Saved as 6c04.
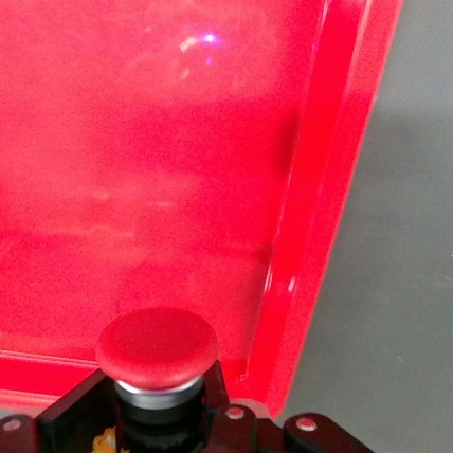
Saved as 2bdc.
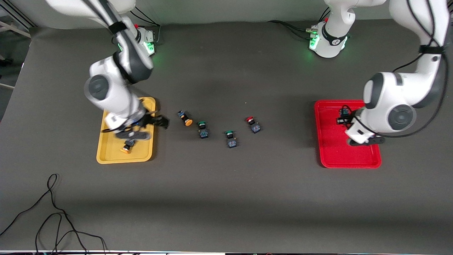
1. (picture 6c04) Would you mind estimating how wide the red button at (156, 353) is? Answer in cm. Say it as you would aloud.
Four centimetres.
